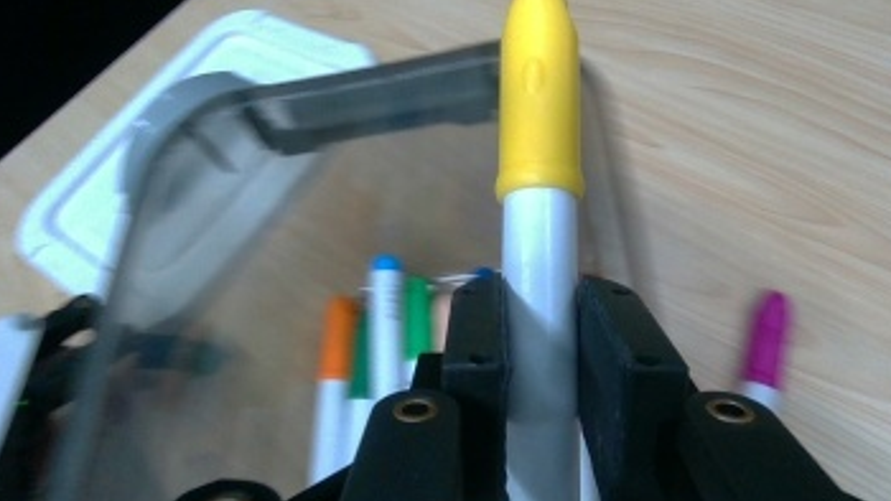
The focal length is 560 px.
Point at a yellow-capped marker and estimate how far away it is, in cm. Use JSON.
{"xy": [540, 54], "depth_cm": 12.3}
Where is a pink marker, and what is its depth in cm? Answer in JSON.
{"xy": [770, 336], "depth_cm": 24.0}
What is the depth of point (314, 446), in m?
0.277
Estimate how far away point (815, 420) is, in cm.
23.8
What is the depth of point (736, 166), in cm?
29.6
